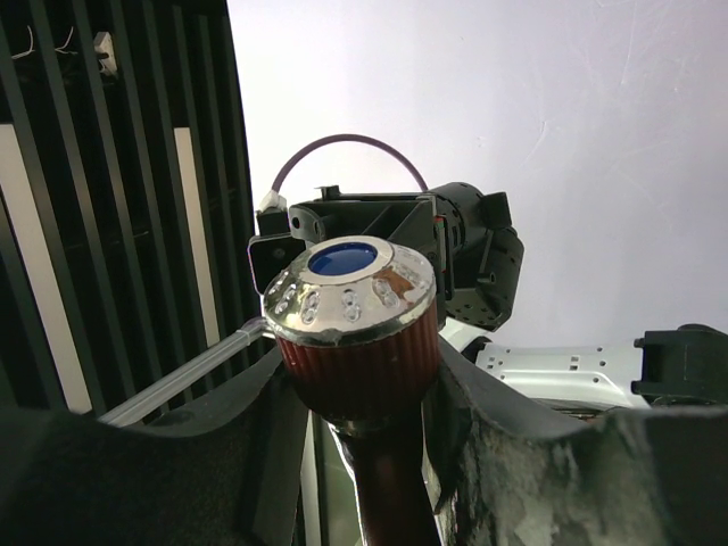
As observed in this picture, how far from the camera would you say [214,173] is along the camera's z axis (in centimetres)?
235.0

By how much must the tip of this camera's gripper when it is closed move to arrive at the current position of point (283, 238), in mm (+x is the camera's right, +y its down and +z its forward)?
(-58, -47, 164)

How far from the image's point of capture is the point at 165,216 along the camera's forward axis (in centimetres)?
216.1

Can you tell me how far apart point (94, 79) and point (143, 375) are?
4.513ft

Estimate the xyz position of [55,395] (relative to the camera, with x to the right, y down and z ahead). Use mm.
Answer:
(-1267, 474, 1782)

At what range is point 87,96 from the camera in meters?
1.664

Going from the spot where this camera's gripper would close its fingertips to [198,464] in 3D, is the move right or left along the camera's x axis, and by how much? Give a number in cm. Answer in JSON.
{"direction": "left", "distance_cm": 1.8}

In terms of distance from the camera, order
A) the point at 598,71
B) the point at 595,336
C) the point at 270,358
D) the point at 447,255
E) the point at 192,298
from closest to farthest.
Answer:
the point at 270,358
the point at 447,255
the point at 598,71
the point at 595,336
the point at 192,298

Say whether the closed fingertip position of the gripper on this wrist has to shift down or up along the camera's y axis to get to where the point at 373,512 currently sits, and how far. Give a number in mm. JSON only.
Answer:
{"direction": "down", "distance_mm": 39}

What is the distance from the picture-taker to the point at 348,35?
0.759 meters

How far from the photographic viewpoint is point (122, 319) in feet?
6.774

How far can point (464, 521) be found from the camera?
0.248 feet

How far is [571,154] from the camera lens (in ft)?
2.204

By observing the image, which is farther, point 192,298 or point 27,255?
point 192,298

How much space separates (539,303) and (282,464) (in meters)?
0.757

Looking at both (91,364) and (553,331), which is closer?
(553,331)

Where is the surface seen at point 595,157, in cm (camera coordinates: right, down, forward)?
(33.9, -18.0, 65.9)

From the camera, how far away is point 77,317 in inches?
71.06

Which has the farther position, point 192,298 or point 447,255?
point 192,298

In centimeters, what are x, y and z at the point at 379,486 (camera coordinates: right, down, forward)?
(0.3, 5.0, 10.7)

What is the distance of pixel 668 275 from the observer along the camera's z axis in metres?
0.671

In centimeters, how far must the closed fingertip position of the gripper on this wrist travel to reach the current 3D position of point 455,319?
23.4

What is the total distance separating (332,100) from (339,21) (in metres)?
0.130

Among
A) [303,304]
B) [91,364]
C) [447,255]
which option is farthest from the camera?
[91,364]

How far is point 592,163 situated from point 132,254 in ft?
6.273

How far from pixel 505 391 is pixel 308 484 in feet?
12.320

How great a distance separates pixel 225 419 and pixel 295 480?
0.040 m
